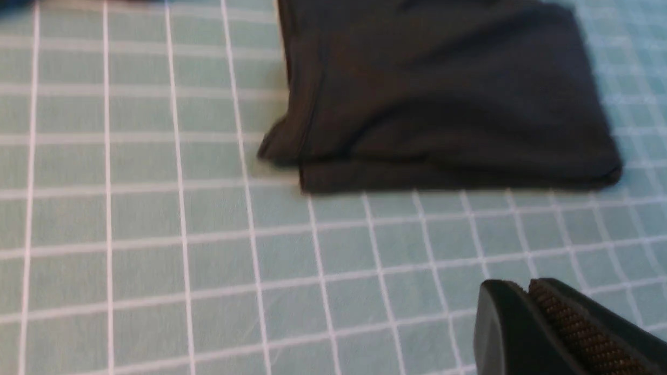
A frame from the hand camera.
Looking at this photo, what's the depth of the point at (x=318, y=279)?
Approx. 0.364 m

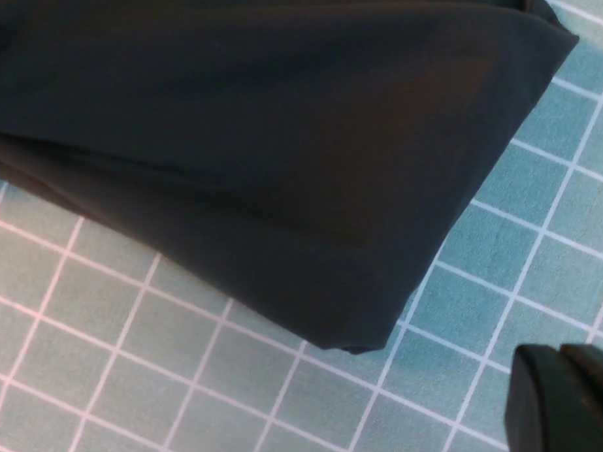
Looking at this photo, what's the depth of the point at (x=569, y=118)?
Approx. 0.323 m

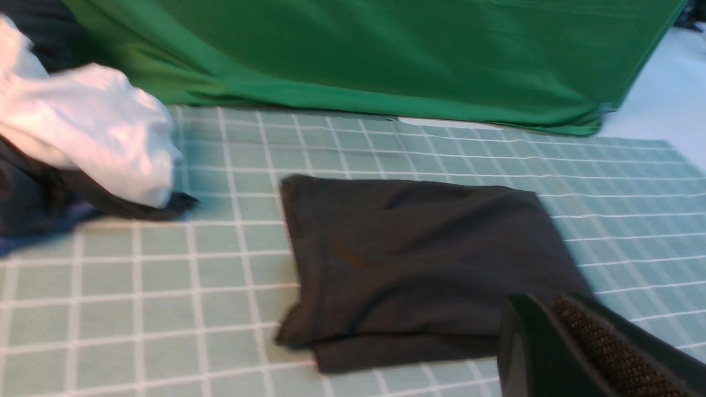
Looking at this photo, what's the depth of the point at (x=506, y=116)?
Approx. 0.794 m

